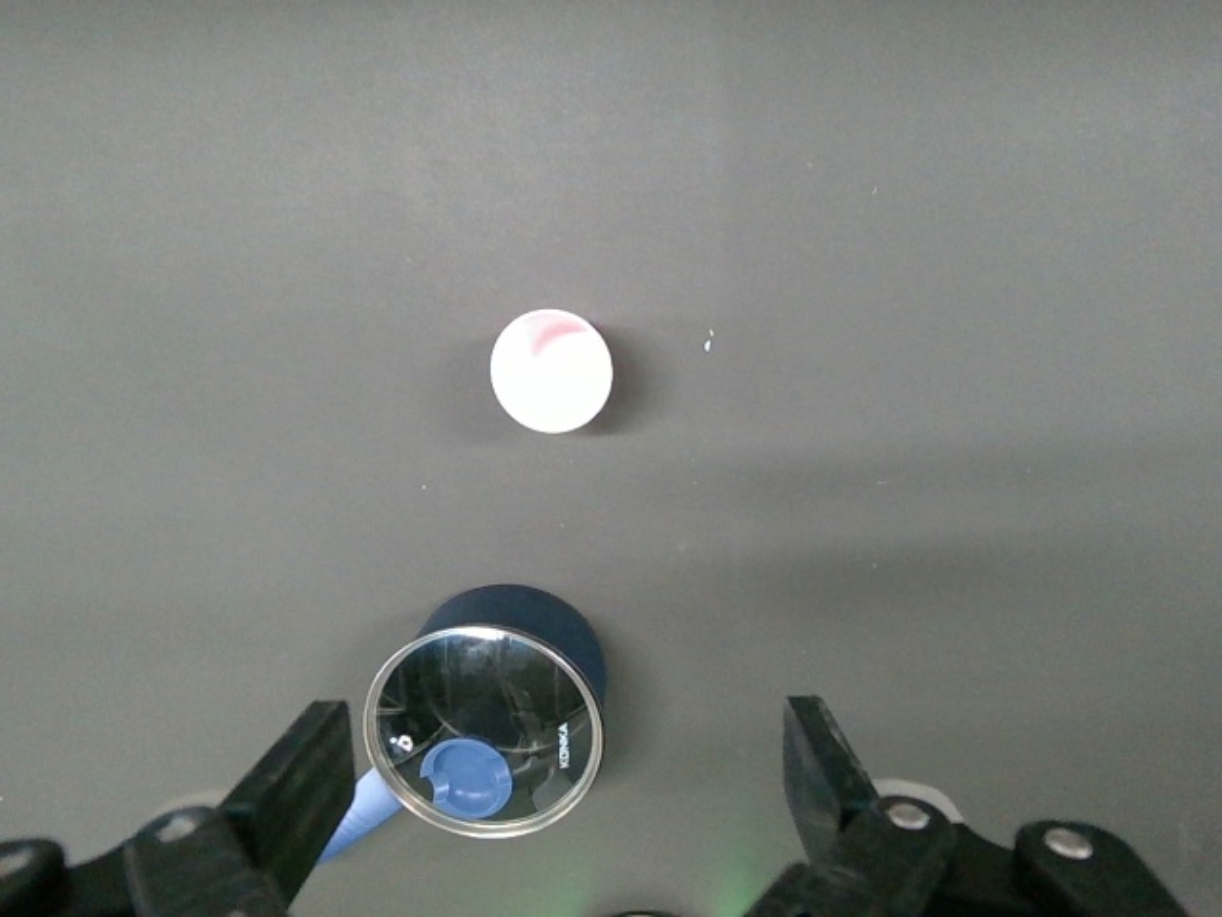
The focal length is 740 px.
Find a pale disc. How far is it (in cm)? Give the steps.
Location: (550, 371)
Edges: (550, 310), (550, 432)
Size in pixels = 432 - 310 = 122 px
Real size: about 7.7 cm
Distance from the camera = focal length * real size / size in pixels = 740 * 7.7 / 122 = 46.7 cm
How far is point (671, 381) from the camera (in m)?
0.535
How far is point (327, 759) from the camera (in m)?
0.138
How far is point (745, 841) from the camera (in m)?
0.631
